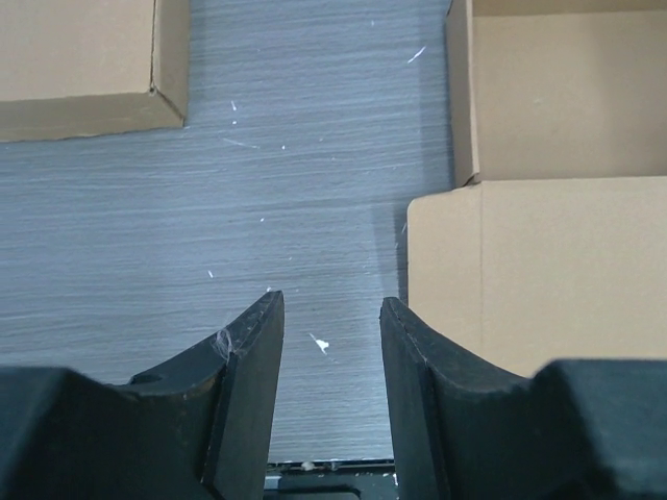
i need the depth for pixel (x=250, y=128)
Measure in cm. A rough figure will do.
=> 40
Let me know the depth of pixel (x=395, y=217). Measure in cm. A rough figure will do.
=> 38
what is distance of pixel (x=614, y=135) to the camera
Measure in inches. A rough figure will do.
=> 15
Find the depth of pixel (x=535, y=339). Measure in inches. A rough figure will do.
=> 12
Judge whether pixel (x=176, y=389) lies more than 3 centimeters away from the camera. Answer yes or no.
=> yes
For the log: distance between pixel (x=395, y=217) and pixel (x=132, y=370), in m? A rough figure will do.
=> 0.28
